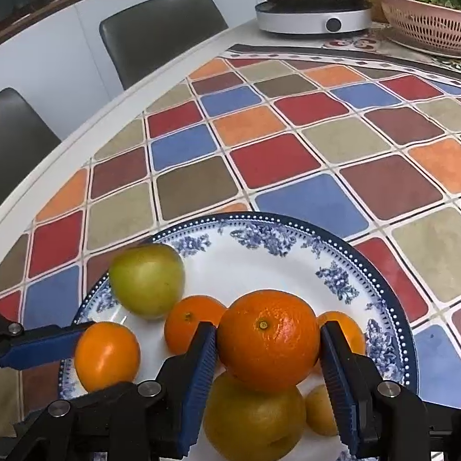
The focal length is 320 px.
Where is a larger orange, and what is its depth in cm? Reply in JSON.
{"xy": [267, 332], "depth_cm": 10.3}
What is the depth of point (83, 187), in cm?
30.3
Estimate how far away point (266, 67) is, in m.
0.431
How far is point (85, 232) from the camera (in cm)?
25.8
